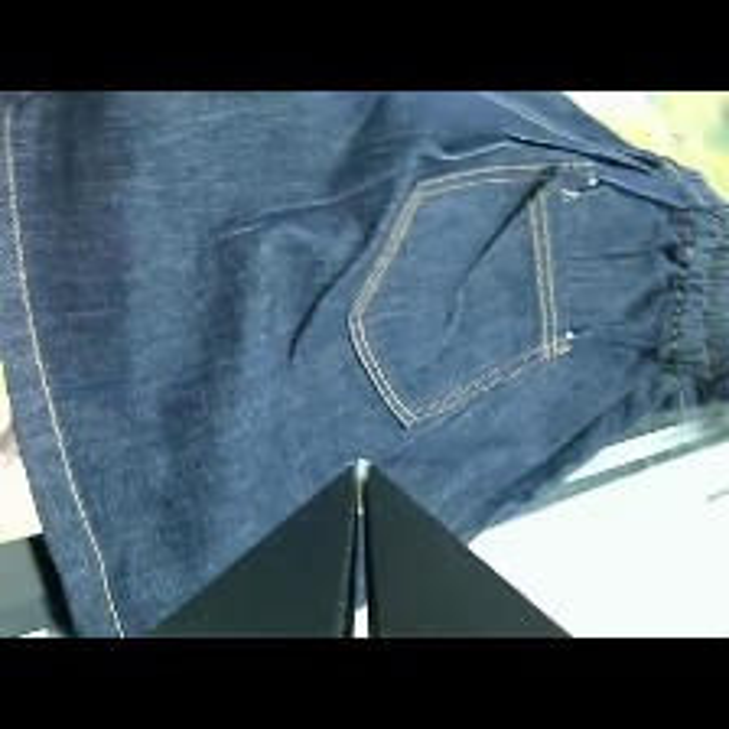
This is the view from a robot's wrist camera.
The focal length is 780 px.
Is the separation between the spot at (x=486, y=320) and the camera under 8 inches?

No

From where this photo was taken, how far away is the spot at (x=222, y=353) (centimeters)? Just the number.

32.0

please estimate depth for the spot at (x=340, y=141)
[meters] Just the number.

0.360

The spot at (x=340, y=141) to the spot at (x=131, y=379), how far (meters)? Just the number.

0.147

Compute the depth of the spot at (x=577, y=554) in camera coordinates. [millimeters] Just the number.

469

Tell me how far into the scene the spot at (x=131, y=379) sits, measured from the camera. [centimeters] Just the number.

30.4

